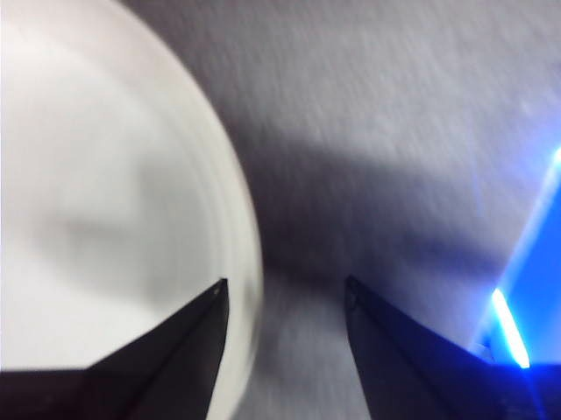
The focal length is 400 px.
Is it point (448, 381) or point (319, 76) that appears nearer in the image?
point (448, 381)

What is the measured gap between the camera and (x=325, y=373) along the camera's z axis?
14.5cm

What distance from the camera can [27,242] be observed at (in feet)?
0.51

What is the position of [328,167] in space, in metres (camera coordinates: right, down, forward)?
(0.014, -0.014, 0.131)

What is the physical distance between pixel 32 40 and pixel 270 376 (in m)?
0.15

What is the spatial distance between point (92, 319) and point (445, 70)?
15.2 centimetres

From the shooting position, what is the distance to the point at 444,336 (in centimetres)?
12.9

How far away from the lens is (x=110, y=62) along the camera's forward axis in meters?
0.13

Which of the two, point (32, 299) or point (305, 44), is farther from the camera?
point (32, 299)

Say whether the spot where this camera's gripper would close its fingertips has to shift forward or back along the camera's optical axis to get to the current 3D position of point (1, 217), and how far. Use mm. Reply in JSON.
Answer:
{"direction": "forward", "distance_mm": 22}

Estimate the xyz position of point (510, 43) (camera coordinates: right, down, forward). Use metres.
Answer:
(0.063, -0.047, 0.112)

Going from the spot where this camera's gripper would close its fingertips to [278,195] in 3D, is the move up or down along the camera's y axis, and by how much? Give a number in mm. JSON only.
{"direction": "up", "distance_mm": 32}

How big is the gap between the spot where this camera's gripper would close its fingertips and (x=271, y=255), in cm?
1.6

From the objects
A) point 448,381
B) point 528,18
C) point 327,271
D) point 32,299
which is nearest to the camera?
point 448,381

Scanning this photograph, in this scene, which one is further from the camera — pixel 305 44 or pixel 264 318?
pixel 264 318

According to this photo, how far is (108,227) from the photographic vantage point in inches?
5.72

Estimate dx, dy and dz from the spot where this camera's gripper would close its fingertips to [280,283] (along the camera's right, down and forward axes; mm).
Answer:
(-2, 0, 11)

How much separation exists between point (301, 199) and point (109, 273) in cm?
7.7

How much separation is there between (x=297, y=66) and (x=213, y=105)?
0.105 ft

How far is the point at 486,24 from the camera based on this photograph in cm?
11.3

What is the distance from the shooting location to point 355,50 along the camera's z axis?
0.12m

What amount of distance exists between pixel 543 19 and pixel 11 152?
0.588ft

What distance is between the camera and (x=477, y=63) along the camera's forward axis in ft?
0.38

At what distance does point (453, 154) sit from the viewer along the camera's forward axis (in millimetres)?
121

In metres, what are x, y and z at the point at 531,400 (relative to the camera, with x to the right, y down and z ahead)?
(0.032, 0.025, 0.051)

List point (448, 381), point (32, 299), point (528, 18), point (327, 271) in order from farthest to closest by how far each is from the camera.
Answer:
point (32, 299)
point (327, 271)
point (528, 18)
point (448, 381)

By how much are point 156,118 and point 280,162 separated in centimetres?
4.4
